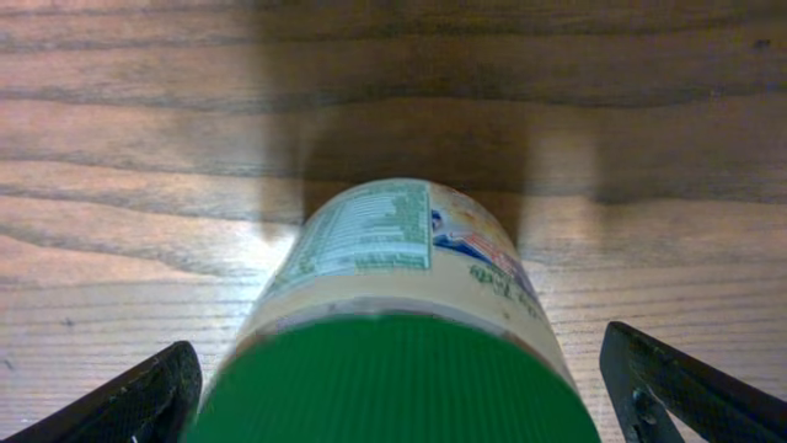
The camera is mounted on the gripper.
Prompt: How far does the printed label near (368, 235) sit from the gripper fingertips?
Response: It's 1.5 in.

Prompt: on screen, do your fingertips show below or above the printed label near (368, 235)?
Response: The fingertips appear below the printed label near (368, 235) in the picture.

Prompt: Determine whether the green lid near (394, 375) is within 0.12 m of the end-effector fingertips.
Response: Yes.

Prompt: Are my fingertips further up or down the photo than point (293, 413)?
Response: The fingertips are further up in the photo.

